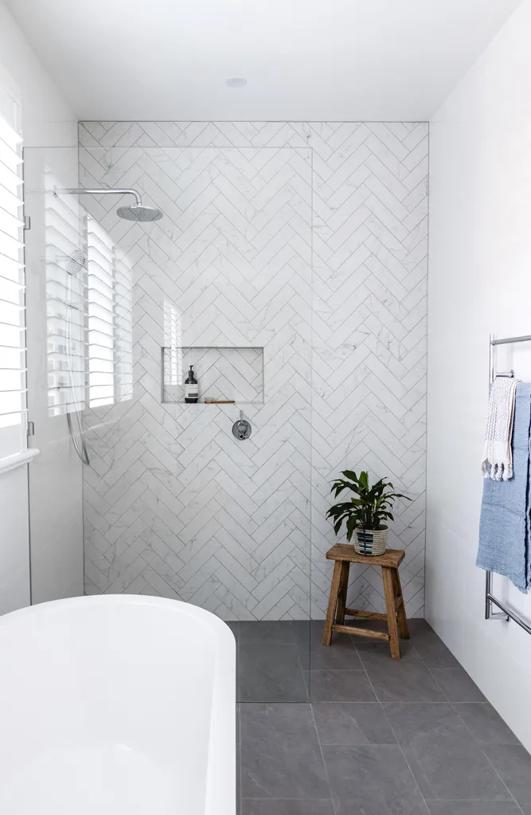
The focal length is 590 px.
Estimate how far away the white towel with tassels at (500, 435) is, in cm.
215.6
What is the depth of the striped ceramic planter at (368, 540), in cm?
296.5
